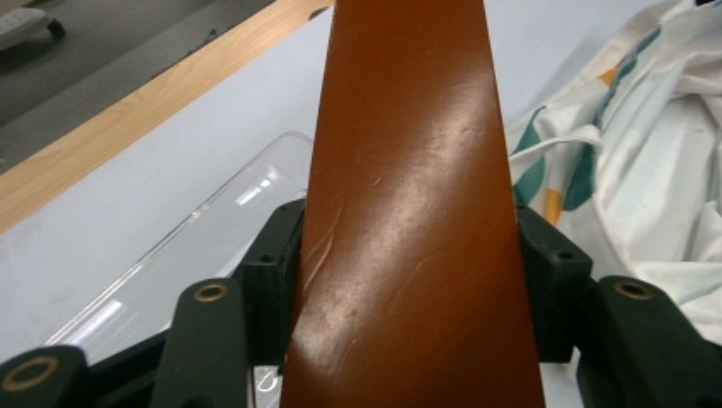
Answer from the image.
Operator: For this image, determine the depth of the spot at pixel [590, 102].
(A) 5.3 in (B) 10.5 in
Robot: B
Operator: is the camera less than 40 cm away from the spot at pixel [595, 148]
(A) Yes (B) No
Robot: A
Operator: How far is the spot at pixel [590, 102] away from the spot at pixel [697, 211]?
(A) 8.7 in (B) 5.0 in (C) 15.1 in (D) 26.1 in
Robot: B
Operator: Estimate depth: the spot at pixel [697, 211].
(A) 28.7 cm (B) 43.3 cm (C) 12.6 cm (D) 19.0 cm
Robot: A
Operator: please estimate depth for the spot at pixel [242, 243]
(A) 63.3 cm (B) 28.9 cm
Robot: B
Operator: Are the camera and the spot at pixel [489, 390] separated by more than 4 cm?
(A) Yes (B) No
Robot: A
